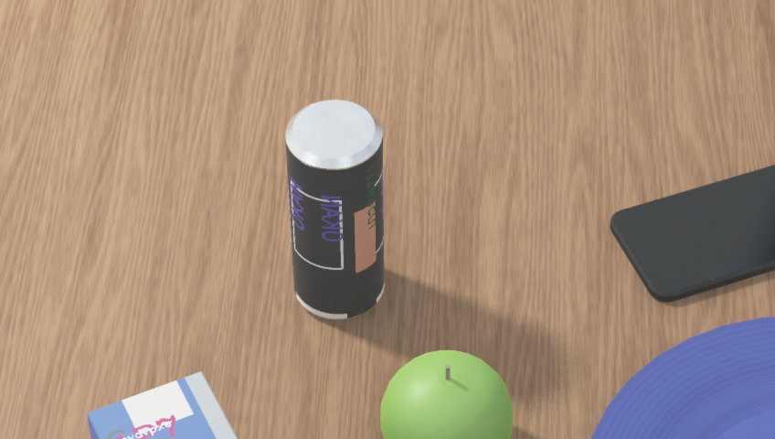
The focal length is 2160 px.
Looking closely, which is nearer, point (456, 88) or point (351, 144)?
point (351, 144)

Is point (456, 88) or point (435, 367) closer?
point (435, 367)

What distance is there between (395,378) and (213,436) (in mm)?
108

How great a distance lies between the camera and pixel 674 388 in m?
1.21

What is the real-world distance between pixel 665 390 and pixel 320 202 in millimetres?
220

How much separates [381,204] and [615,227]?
6.51 inches

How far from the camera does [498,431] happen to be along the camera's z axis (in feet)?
3.75

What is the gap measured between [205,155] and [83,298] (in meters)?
0.13

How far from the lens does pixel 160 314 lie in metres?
1.26

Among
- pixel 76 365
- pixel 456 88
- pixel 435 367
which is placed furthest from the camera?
pixel 456 88

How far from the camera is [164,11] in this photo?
1.44 m

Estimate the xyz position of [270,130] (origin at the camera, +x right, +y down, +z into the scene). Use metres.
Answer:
(-0.074, -0.056, 1.364)

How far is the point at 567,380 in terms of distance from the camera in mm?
1227

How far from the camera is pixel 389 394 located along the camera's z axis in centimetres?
115.6

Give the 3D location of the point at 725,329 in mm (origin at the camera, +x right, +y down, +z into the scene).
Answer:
(192, 63, 1231)

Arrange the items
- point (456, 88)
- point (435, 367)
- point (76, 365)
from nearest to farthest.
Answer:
1. point (435, 367)
2. point (76, 365)
3. point (456, 88)

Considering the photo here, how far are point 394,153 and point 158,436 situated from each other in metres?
0.31

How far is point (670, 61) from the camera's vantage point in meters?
1.40

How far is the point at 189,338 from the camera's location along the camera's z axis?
1.25 metres

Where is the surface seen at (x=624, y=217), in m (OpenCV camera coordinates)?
(0.143, -0.001, 1.300)

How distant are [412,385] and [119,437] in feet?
0.51

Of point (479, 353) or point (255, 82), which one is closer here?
point (479, 353)

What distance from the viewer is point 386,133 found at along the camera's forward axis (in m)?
1.36
